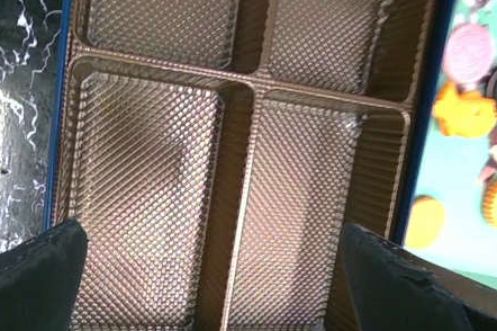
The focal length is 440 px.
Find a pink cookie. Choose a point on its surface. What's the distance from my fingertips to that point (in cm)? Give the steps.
Where the fingertips would meet: at (215, 233), depth ≈ 14.9 cm
Pink cookie: at (470, 45), depth ≈ 33.4 cm
Ahead = object depth − fingertip depth = 33.4 − 14.9 = 18.5 cm
Right of the fingertips ≈ 19.4 cm
Down from the fingertips ≈ -12.0 cm
Distance = √(ahead² + right² + down²) = √(18.5² + 19.4² + (-12.0)²) = 29.4 cm
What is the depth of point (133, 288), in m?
0.286
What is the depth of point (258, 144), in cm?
29.3
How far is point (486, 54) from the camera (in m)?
0.339
